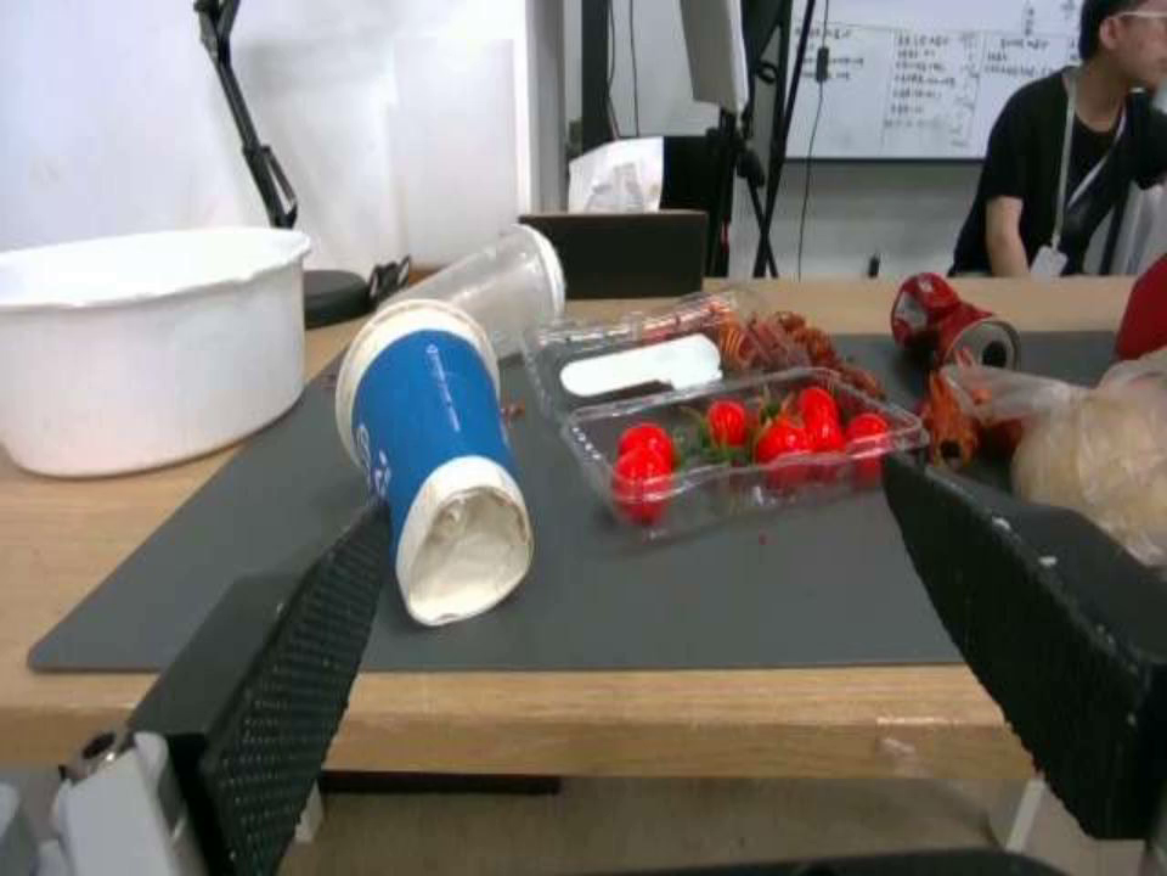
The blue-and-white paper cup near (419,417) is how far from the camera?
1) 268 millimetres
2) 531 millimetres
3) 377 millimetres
1) 268 millimetres
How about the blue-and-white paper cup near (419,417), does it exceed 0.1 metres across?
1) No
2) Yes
1) No
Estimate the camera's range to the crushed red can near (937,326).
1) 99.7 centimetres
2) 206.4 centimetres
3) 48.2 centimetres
3) 48.2 centimetres
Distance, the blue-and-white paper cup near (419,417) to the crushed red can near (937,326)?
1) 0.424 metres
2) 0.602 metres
1) 0.424 metres
